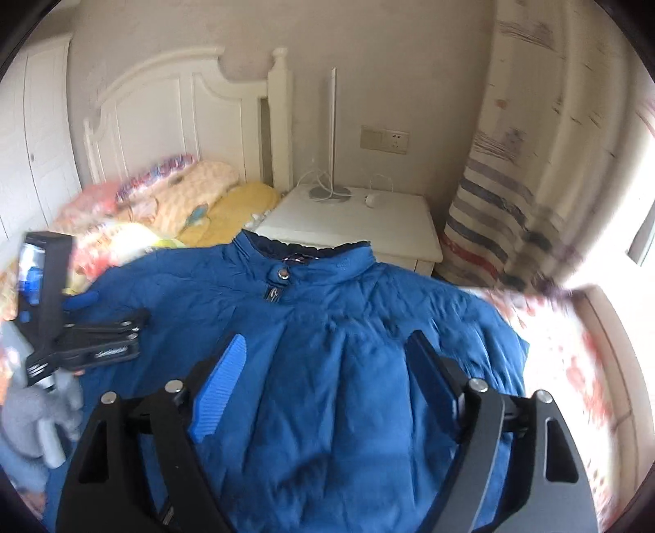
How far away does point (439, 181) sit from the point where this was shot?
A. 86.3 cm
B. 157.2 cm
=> A.
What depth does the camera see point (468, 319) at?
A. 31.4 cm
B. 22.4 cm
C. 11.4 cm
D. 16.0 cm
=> B.
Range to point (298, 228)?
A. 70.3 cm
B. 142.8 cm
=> A.
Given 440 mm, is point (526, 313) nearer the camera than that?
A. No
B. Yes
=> B.
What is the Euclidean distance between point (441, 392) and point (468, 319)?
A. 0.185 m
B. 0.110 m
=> A.
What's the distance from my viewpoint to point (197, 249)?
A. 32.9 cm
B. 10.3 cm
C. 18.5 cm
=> A.
